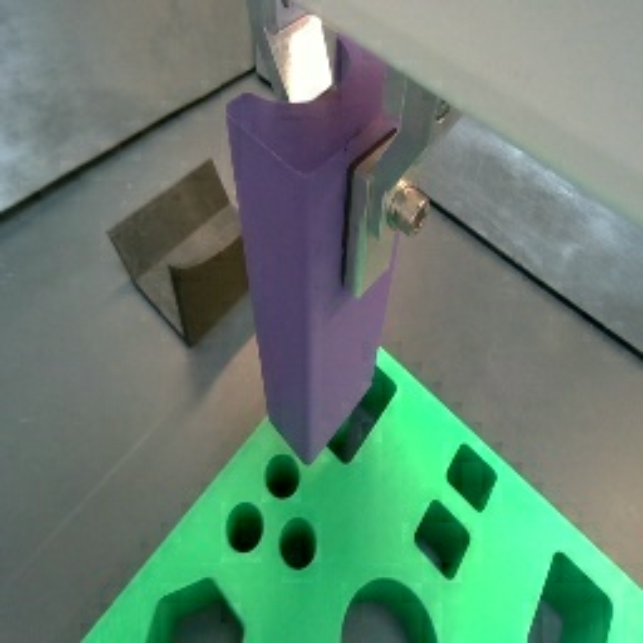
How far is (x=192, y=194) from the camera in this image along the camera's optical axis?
39.5 centimetres

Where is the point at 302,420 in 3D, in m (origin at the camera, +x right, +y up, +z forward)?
(-0.006, -0.036, 0.198)

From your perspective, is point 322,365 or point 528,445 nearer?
point 322,365

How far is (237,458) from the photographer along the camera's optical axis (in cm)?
24.5

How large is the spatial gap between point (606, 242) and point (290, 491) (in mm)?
355

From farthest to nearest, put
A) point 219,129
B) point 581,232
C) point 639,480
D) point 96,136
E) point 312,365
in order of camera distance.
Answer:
point 219,129
point 96,136
point 581,232
point 639,480
point 312,365

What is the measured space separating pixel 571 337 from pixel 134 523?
1.317ft

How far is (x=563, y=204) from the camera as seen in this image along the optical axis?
15.66 inches

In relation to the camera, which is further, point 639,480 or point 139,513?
point 639,480

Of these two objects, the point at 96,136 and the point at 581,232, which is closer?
the point at 581,232

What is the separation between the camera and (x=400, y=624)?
25.0 cm

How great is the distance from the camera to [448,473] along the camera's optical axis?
0.277 meters

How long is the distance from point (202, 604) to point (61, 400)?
0.171 m

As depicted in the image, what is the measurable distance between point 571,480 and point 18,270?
50.3cm

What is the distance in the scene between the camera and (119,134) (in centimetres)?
45.3

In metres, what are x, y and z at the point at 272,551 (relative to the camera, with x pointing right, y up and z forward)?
(-0.024, -0.097, 0.222)

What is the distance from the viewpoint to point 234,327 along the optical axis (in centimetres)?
35.5

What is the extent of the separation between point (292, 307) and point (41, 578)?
230mm

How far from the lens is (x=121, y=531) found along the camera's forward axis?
0.876 feet

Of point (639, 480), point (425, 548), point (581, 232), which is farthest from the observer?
point (581, 232)

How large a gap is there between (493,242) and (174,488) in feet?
1.192

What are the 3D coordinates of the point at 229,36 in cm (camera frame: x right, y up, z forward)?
(-11.6, 29.6, 53.5)

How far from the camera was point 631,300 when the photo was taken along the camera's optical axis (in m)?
0.374
